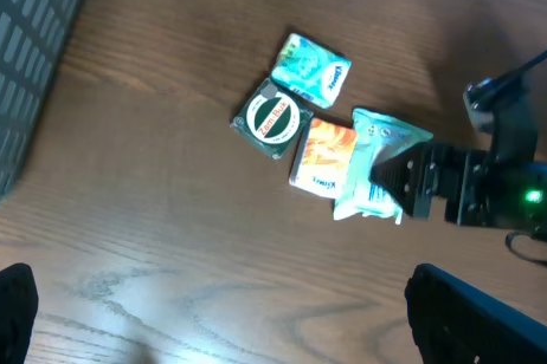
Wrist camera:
**The green packet seen at (275, 116) stays put; if you carried the pale mint soft plastic packet seen at (387, 135) there, would you move it right or left across the image?**
left

**Would the green packet seen at (275, 116) be too wide to fit between fingers spread 4 cm apart?**
yes

